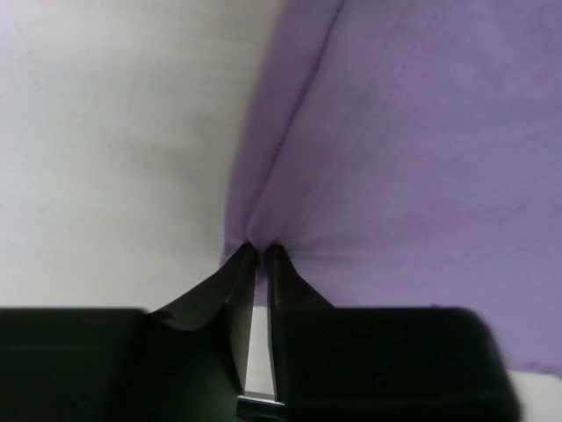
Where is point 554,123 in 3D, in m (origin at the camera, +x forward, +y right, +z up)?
(0.103, 0.084, 0.027)

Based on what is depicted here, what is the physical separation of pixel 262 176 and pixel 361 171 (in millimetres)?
35

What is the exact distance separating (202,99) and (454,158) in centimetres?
8.3

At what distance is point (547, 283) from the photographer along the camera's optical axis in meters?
0.150

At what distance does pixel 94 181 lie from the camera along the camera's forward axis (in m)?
0.133

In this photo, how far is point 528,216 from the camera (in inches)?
4.99

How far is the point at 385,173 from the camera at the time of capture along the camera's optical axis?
12.0cm

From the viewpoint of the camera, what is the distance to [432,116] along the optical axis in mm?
105

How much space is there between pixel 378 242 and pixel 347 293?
0.120ft

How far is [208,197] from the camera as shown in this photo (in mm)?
131

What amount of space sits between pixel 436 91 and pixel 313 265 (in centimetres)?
8.5

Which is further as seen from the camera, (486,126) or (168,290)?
(168,290)

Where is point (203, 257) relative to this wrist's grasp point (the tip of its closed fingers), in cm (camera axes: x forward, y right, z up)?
(1.1, -2.8, -0.3)

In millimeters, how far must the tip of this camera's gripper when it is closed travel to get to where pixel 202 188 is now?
40

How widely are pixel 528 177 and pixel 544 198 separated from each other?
0.013 meters

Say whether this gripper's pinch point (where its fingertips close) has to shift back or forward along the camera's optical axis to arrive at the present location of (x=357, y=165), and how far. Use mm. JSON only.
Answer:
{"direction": "back", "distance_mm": 31}

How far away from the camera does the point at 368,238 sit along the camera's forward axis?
0.140m

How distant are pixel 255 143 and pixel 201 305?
5.5 centimetres

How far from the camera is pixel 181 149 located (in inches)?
4.57

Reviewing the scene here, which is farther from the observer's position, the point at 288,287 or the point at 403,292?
the point at 403,292

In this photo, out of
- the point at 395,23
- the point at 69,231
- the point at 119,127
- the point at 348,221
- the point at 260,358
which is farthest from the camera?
the point at 260,358

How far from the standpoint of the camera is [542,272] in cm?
14.6

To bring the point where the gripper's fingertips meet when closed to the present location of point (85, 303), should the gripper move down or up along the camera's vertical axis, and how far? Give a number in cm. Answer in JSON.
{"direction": "down", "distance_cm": 3.9}

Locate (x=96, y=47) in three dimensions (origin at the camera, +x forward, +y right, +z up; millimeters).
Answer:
(94, -49, 46)

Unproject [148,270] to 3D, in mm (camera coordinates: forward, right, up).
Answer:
(175, -64, -28)

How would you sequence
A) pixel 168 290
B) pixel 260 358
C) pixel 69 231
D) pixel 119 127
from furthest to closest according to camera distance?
1. pixel 260 358
2. pixel 168 290
3. pixel 69 231
4. pixel 119 127

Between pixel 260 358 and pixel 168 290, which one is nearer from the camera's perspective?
pixel 168 290
